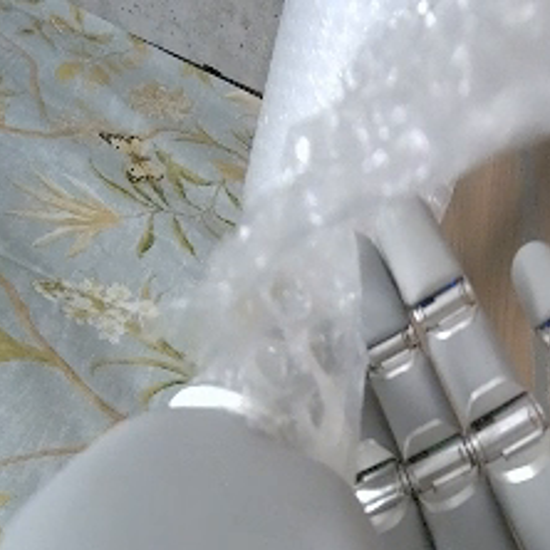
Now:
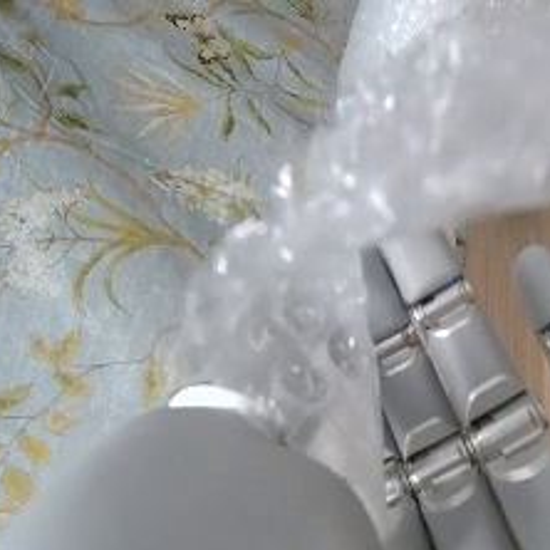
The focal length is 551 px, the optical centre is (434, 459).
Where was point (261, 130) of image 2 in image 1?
[183, 250]
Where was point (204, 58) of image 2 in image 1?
[133, 176]
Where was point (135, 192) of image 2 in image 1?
[9, 300]
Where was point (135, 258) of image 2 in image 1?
out of view
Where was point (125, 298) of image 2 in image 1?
out of view
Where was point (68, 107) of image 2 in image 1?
out of view
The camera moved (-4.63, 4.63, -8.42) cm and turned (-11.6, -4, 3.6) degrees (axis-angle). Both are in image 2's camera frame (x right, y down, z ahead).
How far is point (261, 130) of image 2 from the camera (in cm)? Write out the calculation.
In image 1: (183, 250)
Lens distortion: small, but non-square pixels can throw off triangulation
Depth by eye ≈ 66.9 cm
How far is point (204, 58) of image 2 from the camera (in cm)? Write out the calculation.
In image 1: (133, 176)
Lens distortion: small, but non-square pixels can throw off triangulation
Depth by eye ≈ 67.6 cm
